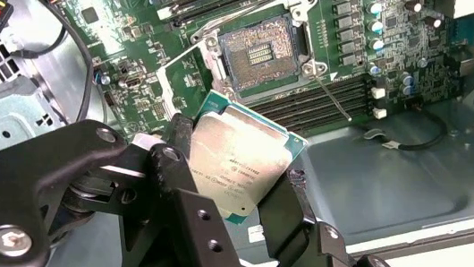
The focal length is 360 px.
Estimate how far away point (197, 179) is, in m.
0.151
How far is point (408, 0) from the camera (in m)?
0.270
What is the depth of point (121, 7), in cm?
27.8
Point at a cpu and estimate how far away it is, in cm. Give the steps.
Pixel: (239, 170)
Opposite edges: (192, 134), (273, 184)
Apparent span = sqrt((273 - 192)^2 + (184 - 134)^2) = 95 px
Actual span: about 4.1 cm
Distance = focal length * actual span / apparent span = 360 * 4.1 / 95 = 15.5 cm
